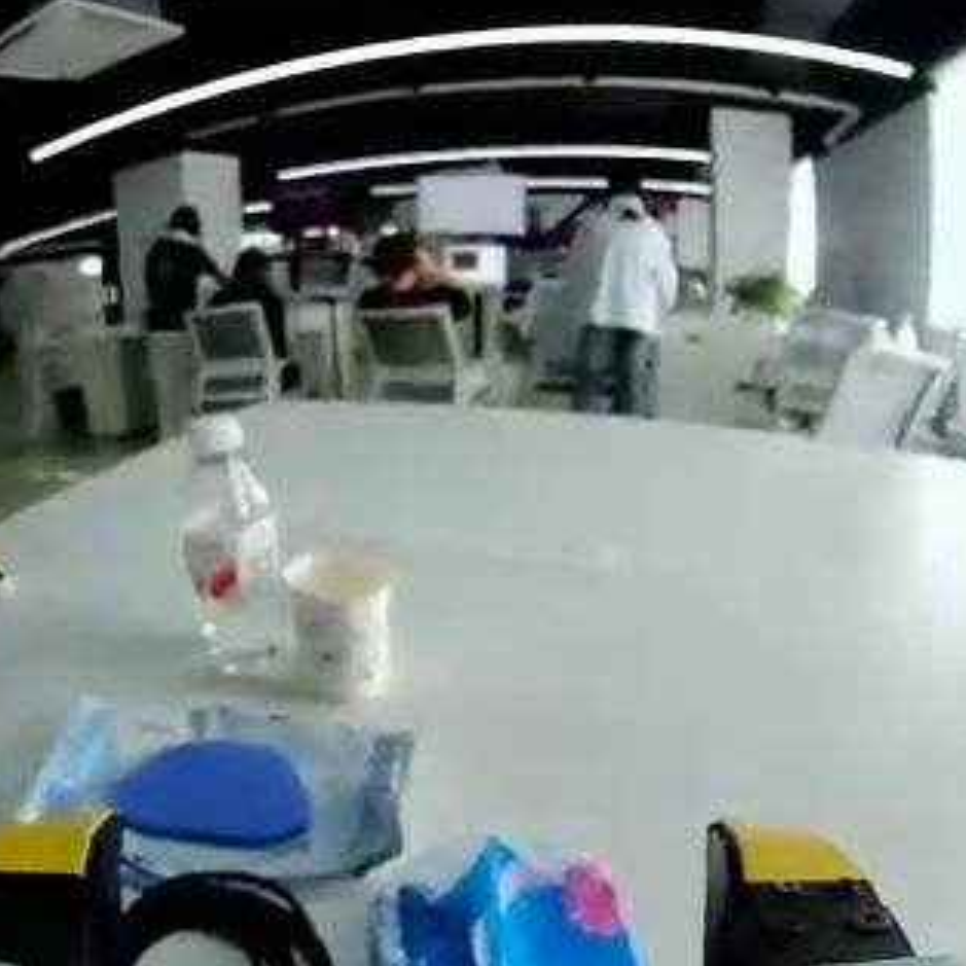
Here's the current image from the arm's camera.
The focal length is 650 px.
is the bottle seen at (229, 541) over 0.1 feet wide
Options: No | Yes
Yes
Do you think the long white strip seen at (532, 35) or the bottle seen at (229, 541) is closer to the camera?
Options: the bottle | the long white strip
the bottle
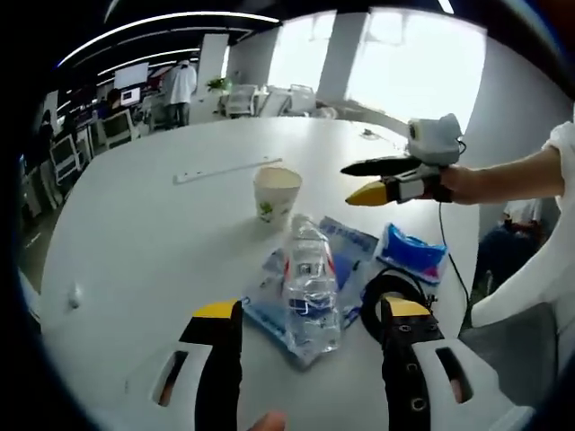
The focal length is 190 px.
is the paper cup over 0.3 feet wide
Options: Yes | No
No
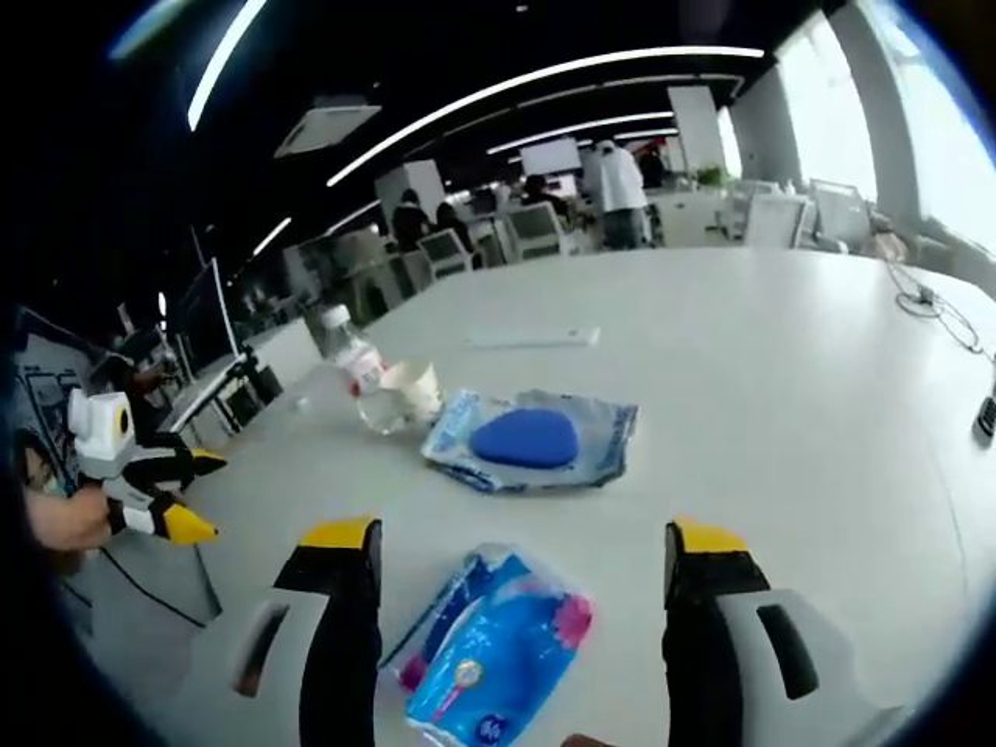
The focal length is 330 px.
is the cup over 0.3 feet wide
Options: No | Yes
No
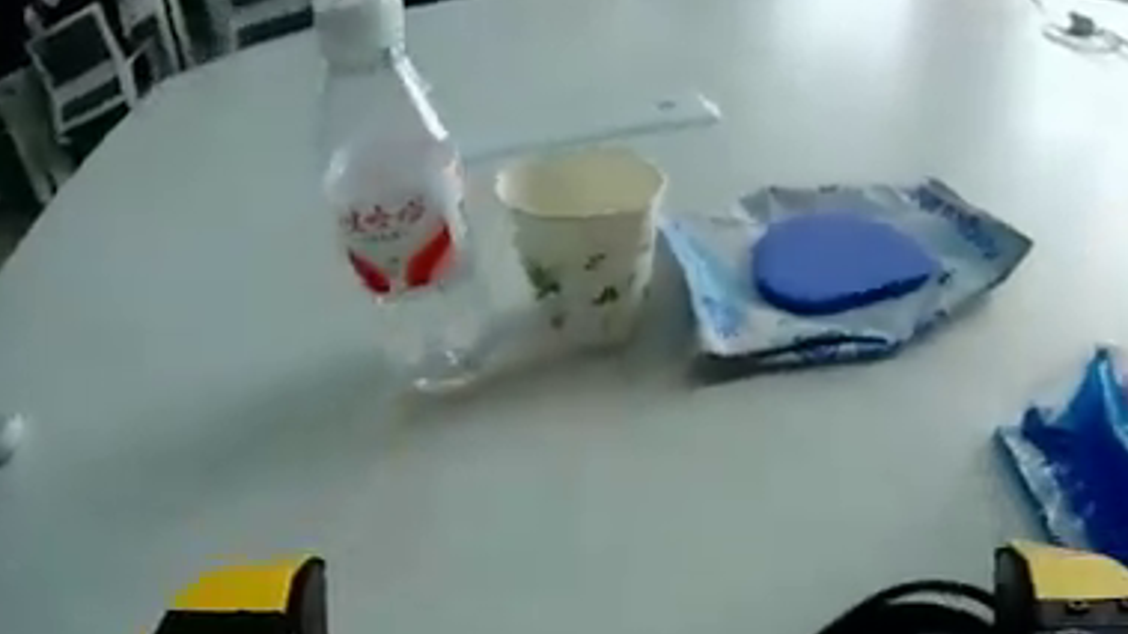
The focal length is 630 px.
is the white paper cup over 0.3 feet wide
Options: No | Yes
No
